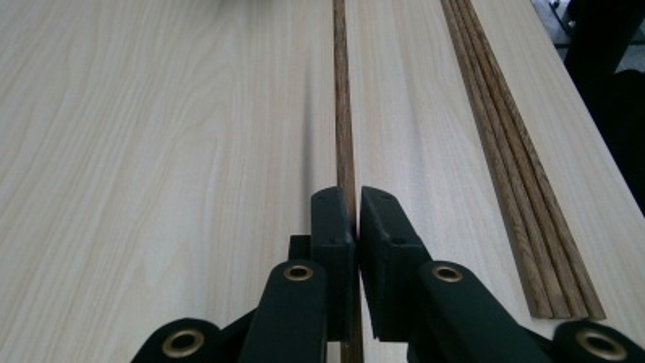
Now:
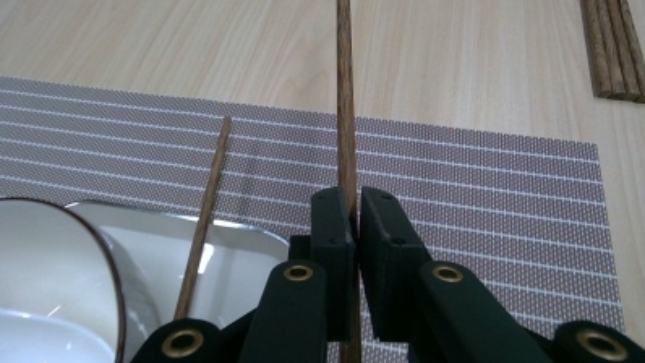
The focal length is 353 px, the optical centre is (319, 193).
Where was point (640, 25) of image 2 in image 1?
[561, 188]
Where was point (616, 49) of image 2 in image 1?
[543, 236]
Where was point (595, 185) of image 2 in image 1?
out of view
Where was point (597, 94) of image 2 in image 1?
[535, 314]
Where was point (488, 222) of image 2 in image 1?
out of view
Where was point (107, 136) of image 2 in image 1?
out of view
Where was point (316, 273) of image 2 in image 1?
on the gripper
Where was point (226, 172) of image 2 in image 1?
out of view
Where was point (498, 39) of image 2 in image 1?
hidden
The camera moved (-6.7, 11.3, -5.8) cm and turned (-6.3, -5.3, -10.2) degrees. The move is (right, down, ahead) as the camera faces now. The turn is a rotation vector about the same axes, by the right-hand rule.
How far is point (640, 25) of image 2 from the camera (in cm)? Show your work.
Match in image 1: (561, 188)
Lens distortion: small
Without the rotation = (561, 188) rotated by (6.3, 5.3, 10.2) degrees = (613, 197)
Disparity in y = 197 - 25 = 172 px
Pixels from centre = 197 - 193 = 4 px
Depth = (focal length * move down - pixels from centre * move ahead) / disparity = (353 * 11.3 - 4 * (-5.8)) / 172 = (3988.9 - (-23.2)) / 172 = 4012.1 / 172 = 23.3 cm
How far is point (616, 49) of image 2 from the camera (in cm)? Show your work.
Match in image 1: (543, 236)
Lens distortion: small
Without the rotation = (543, 236) rotated by (6.3, 5.3, 10.2) degrees = (579, 243)
Disparity in y = 243 - 49 = 194 px
Pixels from centre = 243 - 193 = 50 px
Depth = (focal length * move down - pixels from centre * move ahead) / disparity = (353 * 11.3 - 50 * (-5.8)) / 194 = (3988.9 - (-290)) / 194 = 4278.9 / 194 = 22.1 cm
